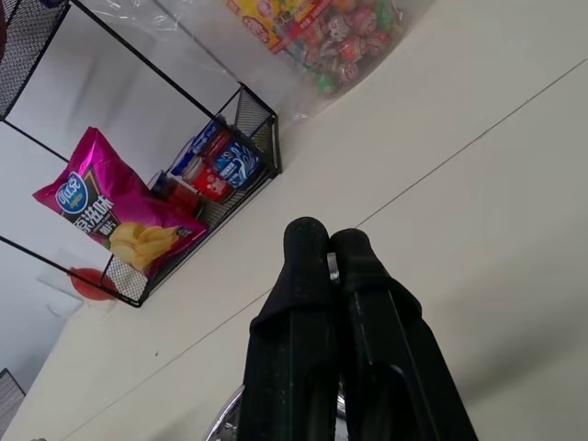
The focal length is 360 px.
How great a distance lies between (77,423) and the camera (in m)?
0.44

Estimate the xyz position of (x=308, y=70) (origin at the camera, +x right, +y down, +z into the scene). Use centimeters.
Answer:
(2.0, -16.8, 40.3)

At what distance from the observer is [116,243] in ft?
1.55

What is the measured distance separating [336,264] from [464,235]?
124 mm

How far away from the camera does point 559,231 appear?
0.15 m

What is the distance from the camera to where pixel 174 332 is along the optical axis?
37.8 cm

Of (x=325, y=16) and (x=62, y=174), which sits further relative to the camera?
(x=62, y=174)

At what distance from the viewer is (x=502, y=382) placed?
0.427ft

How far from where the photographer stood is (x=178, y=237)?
0.48 metres

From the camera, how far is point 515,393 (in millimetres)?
125

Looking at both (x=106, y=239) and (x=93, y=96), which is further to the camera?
(x=93, y=96)

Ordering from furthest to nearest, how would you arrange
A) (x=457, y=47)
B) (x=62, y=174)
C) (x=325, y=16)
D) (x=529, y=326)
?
(x=62, y=174), (x=325, y=16), (x=457, y=47), (x=529, y=326)

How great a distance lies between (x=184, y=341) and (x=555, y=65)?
0.35 meters

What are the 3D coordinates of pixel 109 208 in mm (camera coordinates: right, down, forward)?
(-223, -15, 445)

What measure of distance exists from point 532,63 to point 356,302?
0.23 meters

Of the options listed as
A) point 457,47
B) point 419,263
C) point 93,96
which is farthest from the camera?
point 93,96

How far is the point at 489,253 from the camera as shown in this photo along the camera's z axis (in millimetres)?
165

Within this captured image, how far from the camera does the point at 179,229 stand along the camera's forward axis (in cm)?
47.4

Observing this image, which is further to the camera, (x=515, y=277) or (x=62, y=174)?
(x=62, y=174)

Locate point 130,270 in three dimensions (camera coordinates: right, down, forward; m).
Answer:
(-0.237, 0.075, 0.534)

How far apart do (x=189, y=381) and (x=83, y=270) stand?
0.42m

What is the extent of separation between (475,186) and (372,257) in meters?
0.14

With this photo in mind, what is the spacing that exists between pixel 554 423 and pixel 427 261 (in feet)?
0.29
